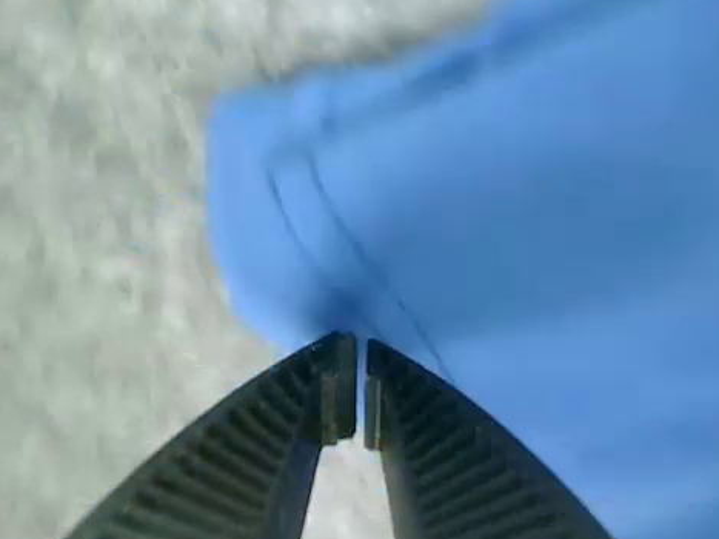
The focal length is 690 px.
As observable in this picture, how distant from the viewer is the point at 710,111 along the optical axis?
0.438ft

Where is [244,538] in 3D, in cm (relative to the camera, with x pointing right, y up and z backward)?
(-1.4, -3.2, -8.5)

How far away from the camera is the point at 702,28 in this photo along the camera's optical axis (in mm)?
126

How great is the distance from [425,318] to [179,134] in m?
0.066

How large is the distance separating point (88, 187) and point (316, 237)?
5.1cm

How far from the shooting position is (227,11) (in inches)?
5.25

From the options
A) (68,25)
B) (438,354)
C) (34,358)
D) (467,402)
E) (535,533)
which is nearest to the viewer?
(535,533)

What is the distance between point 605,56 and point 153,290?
114mm

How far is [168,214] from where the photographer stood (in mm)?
158

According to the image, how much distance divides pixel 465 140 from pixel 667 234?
0.155 feet

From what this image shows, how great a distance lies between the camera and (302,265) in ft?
0.504

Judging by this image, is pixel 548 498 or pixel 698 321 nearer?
pixel 548 498

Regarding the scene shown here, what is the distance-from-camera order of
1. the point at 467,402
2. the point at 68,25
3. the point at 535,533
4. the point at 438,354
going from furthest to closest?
the point at 438,354 > the point at 68,25 > the point at 467,402 > the point at 535,533

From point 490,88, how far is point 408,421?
67 mm

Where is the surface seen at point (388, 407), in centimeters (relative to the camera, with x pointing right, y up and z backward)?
(0.5, -2.3, -11.6)

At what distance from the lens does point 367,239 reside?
0.148 metres

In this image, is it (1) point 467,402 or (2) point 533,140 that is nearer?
(1) point 467,402

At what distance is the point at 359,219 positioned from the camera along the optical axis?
0.479 feet

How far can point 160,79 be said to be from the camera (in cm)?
14.2

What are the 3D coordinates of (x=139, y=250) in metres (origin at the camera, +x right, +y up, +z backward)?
(-0.050, 0.005, -0.163)

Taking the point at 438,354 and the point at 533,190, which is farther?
the point at 438,354

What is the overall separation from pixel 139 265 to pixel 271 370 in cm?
6.0

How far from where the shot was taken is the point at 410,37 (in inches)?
5.22
